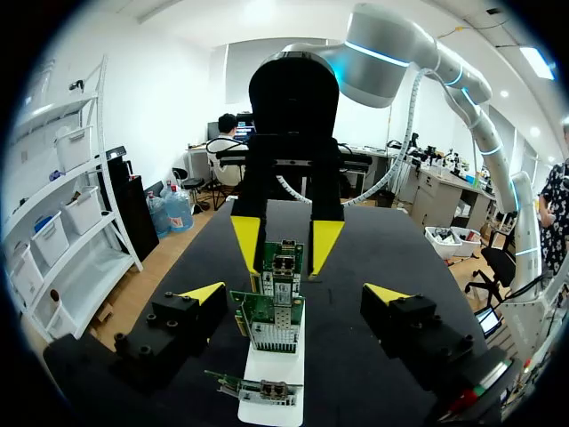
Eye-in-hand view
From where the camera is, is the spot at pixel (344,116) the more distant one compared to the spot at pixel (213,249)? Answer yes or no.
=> yes
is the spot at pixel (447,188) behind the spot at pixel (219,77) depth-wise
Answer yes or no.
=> no
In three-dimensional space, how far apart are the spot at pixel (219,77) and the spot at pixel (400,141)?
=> 3.24 m
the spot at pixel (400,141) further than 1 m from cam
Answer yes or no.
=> yes
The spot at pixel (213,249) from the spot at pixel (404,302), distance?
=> 0.43 m
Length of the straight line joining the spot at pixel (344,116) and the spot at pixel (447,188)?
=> 1.85 m
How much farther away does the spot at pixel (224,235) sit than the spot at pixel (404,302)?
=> 0.41 m
